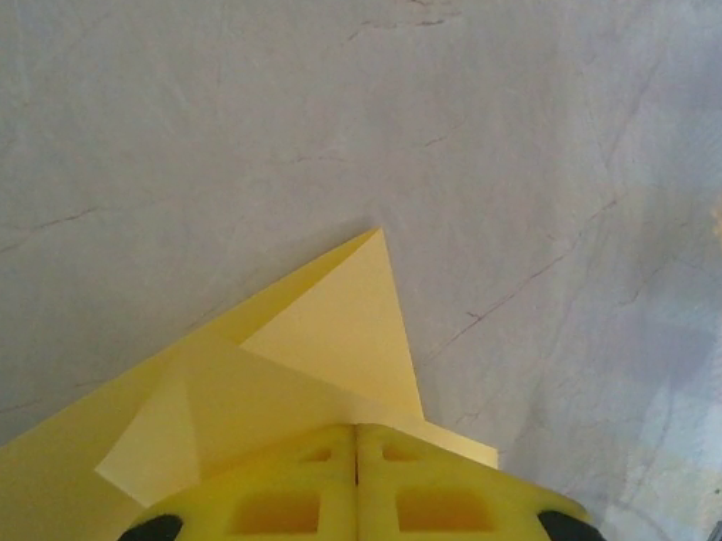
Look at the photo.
1. How long would a straight line from the spot at pixel x=572, y=345 to the spot at pixel x=564, y=186 be? (in centimetres) Digits only.
6.0
2. Give me the depth of the spot at pixel x=159, y=337. (in centimetres) Digits only.
9.1
3. The spot at pixel x=333, y=490 and the spot at pixel x=429, y=358: distance? (in centimetres) Digits only.
7.8
4. Measure the straight-line distance from the spot at pixel x=398, y=338 to the spot at pixel x=471, y=467. (in centimetres) Digits only.
6.0
